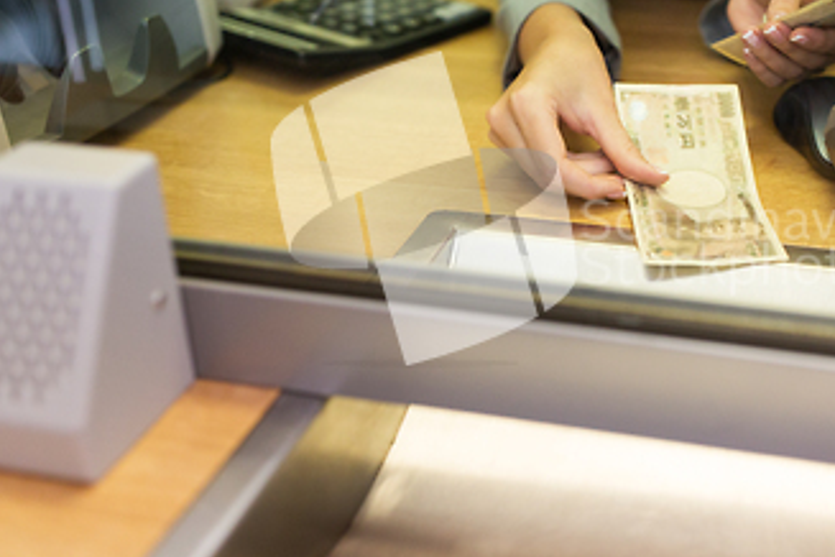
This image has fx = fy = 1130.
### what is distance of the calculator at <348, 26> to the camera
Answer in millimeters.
Close to 734 mm.

